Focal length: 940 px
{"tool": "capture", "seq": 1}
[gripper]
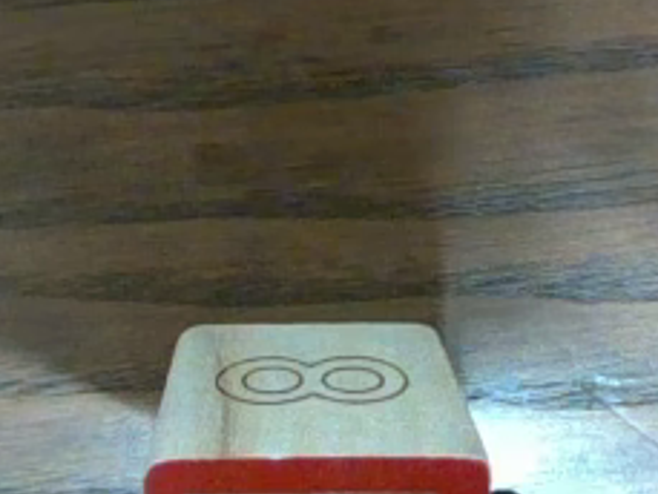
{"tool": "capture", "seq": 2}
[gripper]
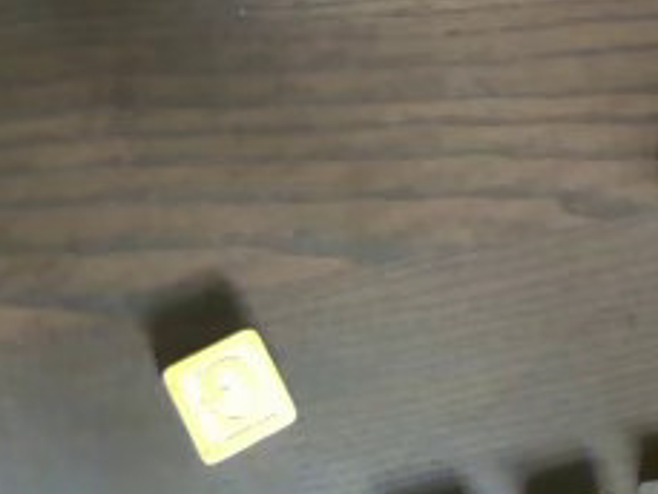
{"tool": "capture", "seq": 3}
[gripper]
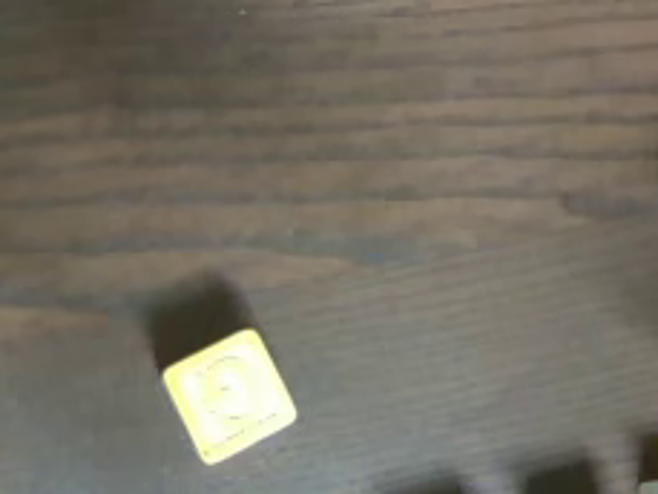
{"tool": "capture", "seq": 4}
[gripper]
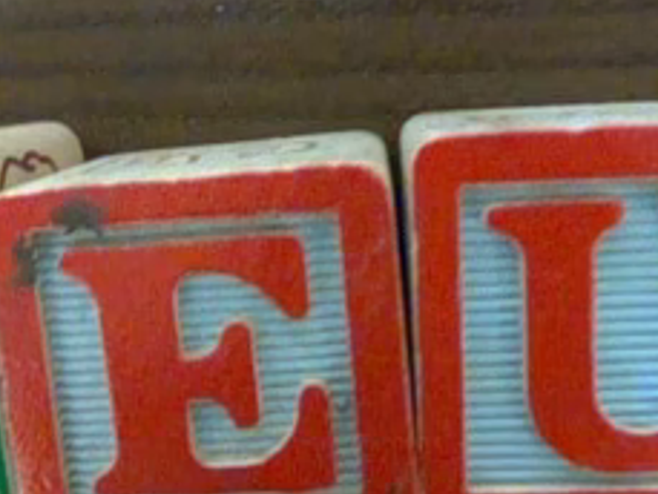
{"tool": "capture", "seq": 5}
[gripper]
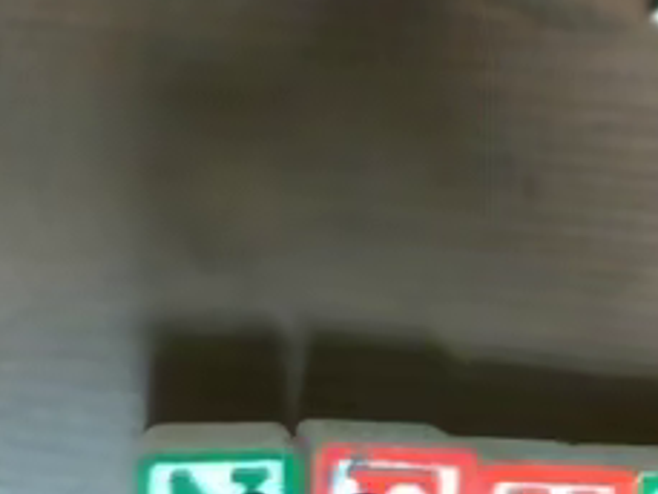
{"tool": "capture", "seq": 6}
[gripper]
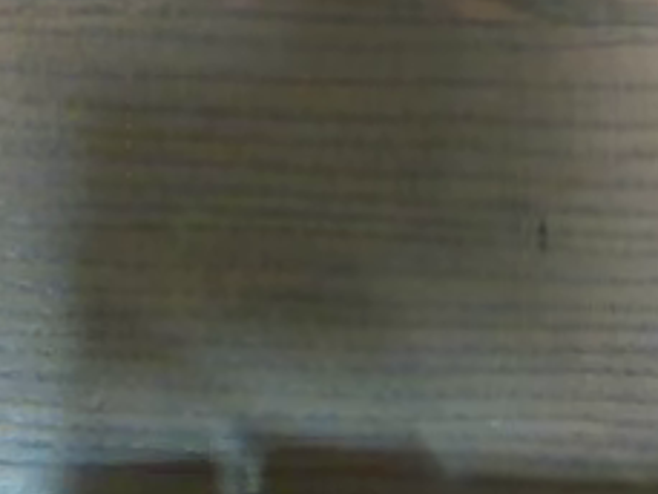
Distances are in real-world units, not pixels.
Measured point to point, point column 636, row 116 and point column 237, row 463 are nine centimetres apart.
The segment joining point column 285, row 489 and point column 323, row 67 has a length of seven centimetres.
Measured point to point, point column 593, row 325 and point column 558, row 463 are two centimetres apart.
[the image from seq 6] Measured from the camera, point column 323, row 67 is fifteen centimetres away.
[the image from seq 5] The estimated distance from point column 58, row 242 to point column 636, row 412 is thirteen centimetres.
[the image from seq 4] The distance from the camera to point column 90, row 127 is ten centimetres.
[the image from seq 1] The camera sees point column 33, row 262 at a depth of ten centimetres.
